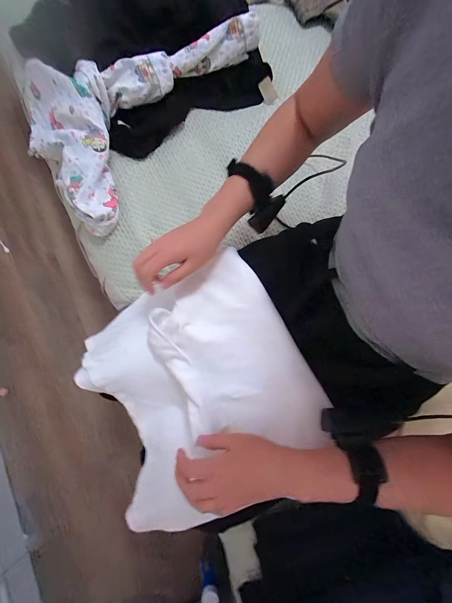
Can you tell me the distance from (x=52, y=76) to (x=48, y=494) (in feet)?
4.075

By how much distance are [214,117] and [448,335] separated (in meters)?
0.676

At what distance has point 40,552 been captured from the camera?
33.09 inches

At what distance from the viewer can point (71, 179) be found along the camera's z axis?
52.3 centimetres

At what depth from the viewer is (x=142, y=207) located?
57.3 centimetres

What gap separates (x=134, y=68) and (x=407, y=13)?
561mm

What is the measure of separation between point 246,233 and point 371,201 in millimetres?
369

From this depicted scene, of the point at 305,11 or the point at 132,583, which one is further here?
the point at 132,583

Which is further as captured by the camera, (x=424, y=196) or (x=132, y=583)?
(x=132, y=583)

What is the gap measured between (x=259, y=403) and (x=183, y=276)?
22.2 cm

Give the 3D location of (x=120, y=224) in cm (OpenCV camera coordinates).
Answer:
(-22.3, -16.3, 55.5)

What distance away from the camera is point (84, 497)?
39.04 inches

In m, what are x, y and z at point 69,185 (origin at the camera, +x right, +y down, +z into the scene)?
(-0.311, -0.229, 0.522)

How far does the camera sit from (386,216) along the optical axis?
22.4cm

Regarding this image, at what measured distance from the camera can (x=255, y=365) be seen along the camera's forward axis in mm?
419

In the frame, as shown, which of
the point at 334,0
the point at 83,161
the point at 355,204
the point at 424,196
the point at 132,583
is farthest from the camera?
the point at 132,583

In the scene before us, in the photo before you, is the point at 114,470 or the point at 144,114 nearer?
the point at 144,114

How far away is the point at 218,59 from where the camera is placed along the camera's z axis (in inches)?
23.27

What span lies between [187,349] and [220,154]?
47.1 cm

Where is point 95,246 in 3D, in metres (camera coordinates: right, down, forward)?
(-0.277, -0.117, 0.559)

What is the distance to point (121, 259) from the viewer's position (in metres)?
0.548

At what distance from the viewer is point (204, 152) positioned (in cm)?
62.1

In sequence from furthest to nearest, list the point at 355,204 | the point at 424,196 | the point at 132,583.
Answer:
the point at 132,583 > the point at 355,204 > the point at 424,196
